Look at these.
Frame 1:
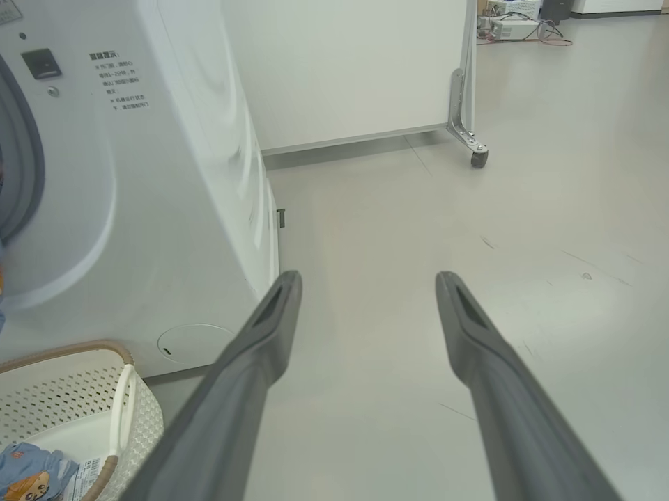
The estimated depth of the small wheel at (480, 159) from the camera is 0.956 m.
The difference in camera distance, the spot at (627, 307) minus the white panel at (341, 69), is -0.319 m.
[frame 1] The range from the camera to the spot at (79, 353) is 0.456 m.
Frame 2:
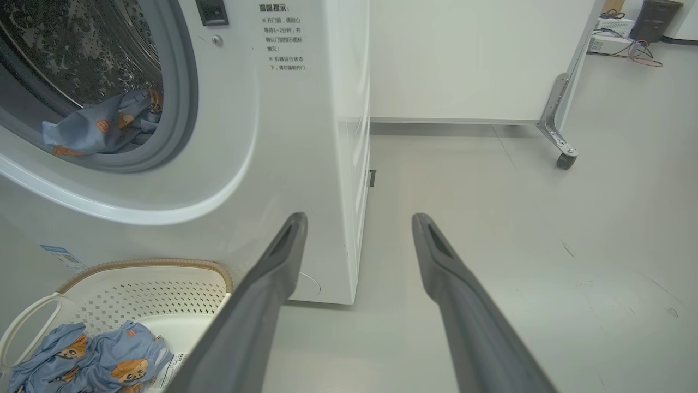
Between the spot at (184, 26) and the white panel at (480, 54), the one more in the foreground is the spot at (184, 26).
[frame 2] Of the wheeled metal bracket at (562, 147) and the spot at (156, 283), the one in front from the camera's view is the spot at (156, 283).
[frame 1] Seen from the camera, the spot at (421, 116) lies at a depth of 1.015 m.
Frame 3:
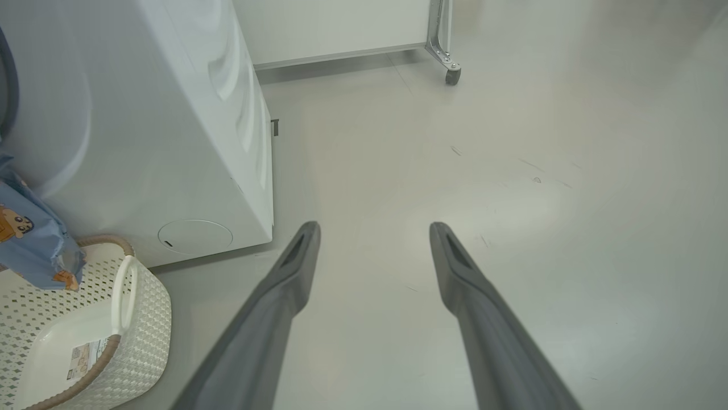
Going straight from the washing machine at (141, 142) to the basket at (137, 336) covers 0.243 m.
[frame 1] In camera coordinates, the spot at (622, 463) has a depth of 0.390 m.
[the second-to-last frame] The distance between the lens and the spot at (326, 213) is 0.313 m.
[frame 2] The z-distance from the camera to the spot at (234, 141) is 0.275 m.
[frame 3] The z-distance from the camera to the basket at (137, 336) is 0.343 m.
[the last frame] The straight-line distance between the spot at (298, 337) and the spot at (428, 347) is 0.198 m.
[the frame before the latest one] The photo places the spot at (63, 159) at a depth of 0.331 m.
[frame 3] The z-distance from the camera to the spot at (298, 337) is 0.429 m.
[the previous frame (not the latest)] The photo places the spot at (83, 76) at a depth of 0.370 m.
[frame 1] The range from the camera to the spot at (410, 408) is 0.480 m.
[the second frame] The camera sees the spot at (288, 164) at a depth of 0.269 m.
